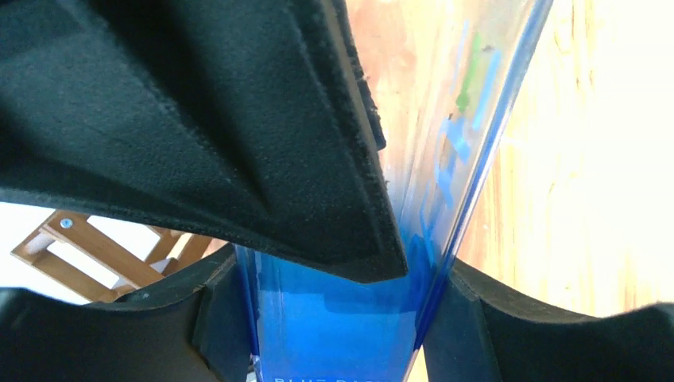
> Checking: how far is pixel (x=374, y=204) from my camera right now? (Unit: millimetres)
68mm
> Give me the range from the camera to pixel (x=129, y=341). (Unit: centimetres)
5.2cm
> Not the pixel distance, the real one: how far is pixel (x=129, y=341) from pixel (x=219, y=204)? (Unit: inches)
1.0in
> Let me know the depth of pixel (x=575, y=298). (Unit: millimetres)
260mm
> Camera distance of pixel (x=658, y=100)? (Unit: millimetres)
228mm
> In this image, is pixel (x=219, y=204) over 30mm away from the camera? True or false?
true
